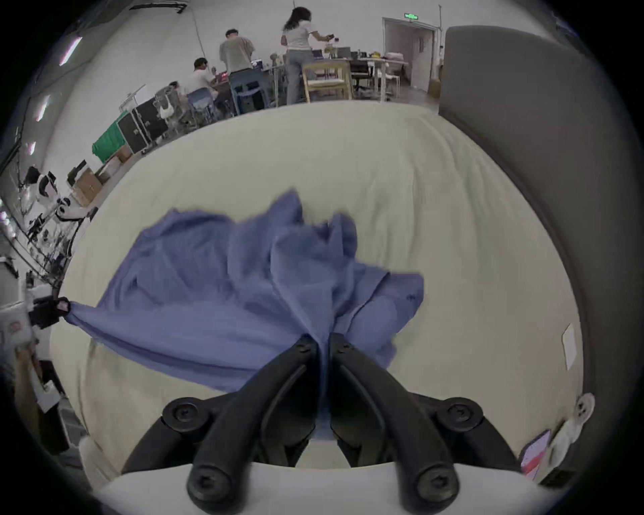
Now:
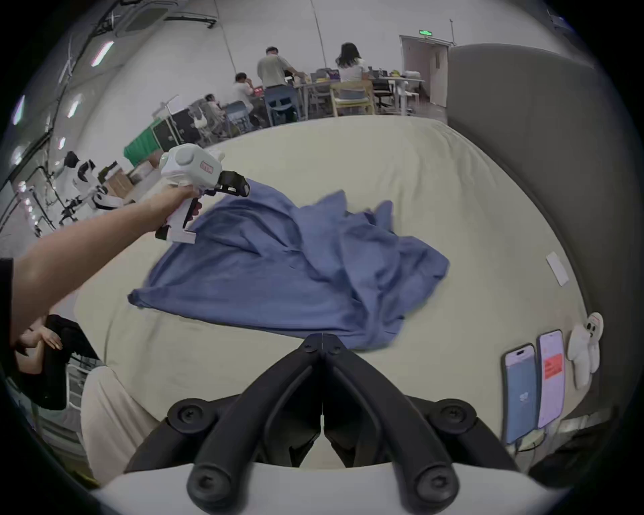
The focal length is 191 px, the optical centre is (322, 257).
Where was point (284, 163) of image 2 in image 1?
[218, 181]
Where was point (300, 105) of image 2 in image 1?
[270, 88]
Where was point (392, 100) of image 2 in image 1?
[370, 83]
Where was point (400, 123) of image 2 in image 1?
[379, 110]
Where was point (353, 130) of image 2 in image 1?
[319, 121]
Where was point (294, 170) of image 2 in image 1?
[225, 197]
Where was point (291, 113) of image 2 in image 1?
[259, 98]
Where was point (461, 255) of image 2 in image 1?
[463, 382]
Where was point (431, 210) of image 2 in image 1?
[431, 291]
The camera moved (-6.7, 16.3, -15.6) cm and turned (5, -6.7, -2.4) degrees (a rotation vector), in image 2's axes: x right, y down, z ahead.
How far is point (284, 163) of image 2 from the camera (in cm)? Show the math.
In image 1: (218, 181)
Lens distortion: too large to triangulate
Depth by eye: about 58.7 cm
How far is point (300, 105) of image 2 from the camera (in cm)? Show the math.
In image 1: (270, 88)
Lens distortion: too large to triangulate
Depth by eye: about 234.6 cm
